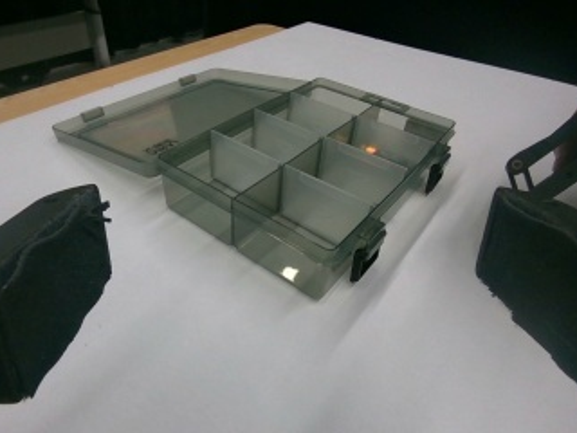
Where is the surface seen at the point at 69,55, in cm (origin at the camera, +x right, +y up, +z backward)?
(-101.6, 74.9, -174.6)

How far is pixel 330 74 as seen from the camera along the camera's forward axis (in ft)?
1.640

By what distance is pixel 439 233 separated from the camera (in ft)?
0.909

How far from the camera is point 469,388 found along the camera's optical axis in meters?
0.190

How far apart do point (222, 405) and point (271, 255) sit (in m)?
0.083

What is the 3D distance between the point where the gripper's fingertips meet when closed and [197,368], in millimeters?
109

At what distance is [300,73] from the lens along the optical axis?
1.635 feet

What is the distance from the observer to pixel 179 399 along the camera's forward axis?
0.560 feet

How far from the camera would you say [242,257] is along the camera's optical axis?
241mm

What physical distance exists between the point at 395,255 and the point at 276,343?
0.338ft

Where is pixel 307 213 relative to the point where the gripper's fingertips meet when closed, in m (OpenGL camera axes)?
(0.009, 0.004, -0.144)

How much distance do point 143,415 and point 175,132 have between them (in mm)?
248

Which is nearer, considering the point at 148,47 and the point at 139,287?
the point at 139,287

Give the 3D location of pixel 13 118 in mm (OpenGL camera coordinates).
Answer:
(-272, 97, -369)

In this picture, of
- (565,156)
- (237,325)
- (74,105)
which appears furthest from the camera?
(74,105)

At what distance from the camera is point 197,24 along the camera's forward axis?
2394mm

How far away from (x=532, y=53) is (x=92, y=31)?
1738mm

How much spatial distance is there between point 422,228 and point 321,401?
149 millimetres

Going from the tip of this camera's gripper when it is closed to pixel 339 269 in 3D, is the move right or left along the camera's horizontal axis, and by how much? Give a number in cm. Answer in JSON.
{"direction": "right", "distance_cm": 2.5}

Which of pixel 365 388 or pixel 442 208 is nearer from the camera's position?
pixel 365 388

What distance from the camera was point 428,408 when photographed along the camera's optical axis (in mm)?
181

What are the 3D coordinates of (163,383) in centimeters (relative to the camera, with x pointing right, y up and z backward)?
(-5.7, -7.6, -17.5)

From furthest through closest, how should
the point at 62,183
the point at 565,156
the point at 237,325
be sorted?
the point at 62,183
the point at 565,156
the point at 237,325

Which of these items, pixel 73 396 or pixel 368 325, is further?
pixel 368 325

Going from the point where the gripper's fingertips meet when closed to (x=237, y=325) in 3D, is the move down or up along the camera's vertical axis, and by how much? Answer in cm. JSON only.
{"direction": "down", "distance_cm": 5.5}

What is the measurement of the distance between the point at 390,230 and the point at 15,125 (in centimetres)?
33.5

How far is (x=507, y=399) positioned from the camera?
0.188 meters
